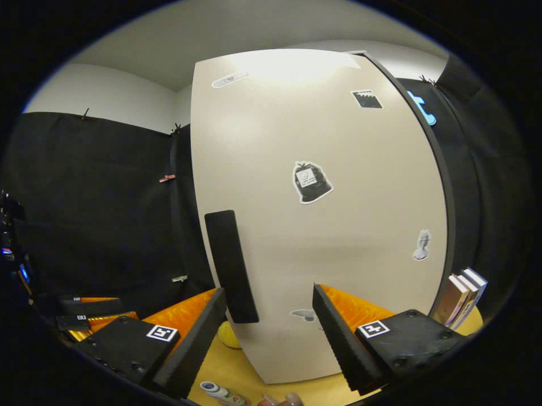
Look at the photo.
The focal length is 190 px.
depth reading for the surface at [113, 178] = 724 millimeters
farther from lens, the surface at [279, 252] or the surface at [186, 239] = the surface at [186, 239]
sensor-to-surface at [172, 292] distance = 863 millimeters
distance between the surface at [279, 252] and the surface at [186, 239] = 991 millimeters
